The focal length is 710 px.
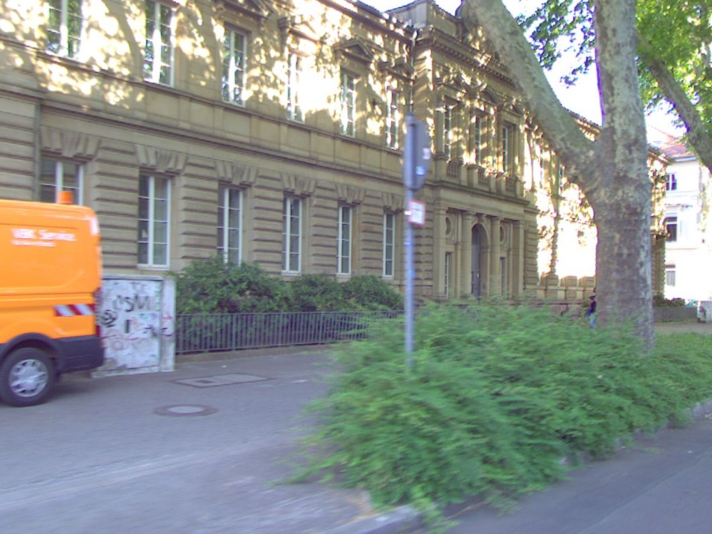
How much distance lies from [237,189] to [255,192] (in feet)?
2.22

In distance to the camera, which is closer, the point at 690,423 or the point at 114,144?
the point at 690,423

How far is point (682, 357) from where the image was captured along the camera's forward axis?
1034cm

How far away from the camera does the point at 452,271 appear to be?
27233 millimetres

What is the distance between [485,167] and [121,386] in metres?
21.2

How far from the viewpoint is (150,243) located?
55.9 ft

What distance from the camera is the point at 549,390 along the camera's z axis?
6.66 metres

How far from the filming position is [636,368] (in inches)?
324

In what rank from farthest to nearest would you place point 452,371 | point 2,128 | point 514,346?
point 2,128 → point 514,346 → point 452,371

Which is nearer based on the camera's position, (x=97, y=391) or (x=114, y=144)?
(x=97, y=391)

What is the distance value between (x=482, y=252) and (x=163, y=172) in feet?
51.0

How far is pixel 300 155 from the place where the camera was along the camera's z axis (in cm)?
2074

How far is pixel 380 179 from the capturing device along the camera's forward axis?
24.2 m

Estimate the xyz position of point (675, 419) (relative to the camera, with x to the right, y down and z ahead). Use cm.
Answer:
(385, 178, 899)

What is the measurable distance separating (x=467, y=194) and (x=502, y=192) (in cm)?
248

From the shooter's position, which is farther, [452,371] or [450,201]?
[450,201]

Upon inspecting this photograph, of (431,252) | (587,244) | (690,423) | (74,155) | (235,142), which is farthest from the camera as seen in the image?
(587,244)

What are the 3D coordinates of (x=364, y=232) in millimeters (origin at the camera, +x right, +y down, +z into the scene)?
(242, -1097, 23340)

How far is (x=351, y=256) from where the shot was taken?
23.4 metres

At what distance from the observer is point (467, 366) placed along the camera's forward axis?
6.52 m

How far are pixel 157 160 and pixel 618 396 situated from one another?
41.9 feet

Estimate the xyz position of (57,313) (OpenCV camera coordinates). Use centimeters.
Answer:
(-371, 55, 845)

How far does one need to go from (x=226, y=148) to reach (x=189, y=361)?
7619 millimetres
